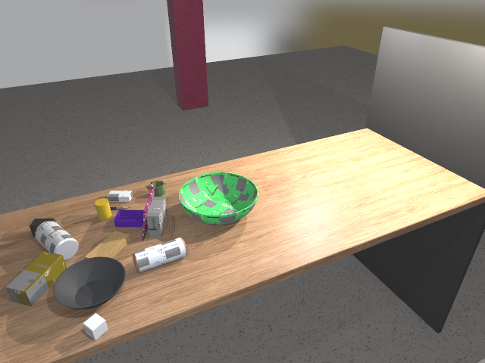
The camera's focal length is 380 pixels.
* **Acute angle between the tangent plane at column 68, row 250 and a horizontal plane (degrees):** 90 deg
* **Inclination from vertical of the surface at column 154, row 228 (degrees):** 0 deg
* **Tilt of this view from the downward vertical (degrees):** 58 deg
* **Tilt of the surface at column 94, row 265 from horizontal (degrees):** 52 deg
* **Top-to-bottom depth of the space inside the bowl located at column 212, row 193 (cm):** 6.7 cm
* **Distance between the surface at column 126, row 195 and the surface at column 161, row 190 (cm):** 11.3 cm
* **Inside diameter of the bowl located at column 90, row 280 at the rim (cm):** 15.6 cm
